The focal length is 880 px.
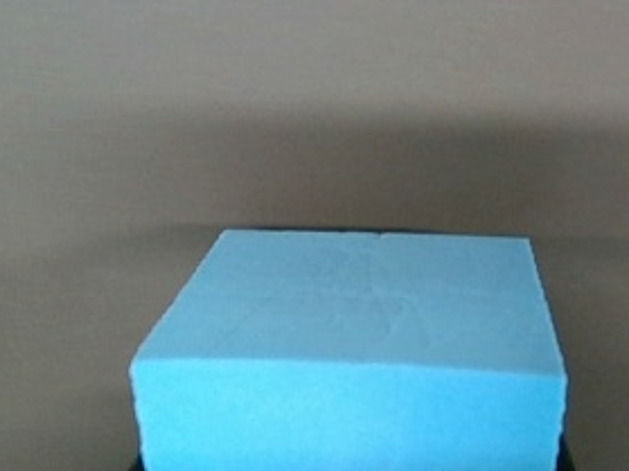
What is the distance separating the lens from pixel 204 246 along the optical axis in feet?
0.645

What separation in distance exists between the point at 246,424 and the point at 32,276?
8.6 cm

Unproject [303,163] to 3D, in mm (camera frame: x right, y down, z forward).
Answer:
(-2, -16, 190)

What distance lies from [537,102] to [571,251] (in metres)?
0.036

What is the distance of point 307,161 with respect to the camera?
0.624ft

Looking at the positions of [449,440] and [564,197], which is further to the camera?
[564,197]

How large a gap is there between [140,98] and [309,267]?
2.21 inches

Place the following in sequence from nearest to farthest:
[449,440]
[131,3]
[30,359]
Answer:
[449,440] < [131,3] < [30,359]

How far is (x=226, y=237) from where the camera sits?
0.173 m

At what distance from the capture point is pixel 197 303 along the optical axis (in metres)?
0.146

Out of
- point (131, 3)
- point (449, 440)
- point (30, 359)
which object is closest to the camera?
point (449, 440)

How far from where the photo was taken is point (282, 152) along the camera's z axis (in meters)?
0.189

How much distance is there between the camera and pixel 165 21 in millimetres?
181

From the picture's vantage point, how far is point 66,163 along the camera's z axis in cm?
19.1

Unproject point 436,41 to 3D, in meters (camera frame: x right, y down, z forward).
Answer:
(0.026, -0.041, 0.181)

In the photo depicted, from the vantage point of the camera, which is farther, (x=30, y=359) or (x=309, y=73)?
(x=30, y=359)

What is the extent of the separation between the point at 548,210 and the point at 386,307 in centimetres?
6.6

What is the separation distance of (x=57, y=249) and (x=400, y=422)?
98mm

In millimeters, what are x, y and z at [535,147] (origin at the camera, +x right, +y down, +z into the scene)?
(49, -19, 188)

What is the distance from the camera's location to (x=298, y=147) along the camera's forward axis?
0.189 metres

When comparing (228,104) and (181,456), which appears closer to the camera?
(181,456)

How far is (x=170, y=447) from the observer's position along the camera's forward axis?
0.134 m

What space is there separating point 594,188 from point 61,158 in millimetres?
116
